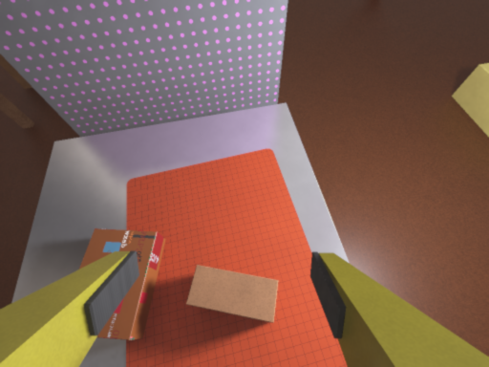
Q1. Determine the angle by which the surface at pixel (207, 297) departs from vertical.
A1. 90 deg

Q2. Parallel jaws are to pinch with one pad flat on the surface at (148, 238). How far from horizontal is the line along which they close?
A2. 90 deg

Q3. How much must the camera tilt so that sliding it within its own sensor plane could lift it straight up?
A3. 60 deg

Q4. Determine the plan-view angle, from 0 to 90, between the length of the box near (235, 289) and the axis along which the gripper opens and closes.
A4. 10 deg

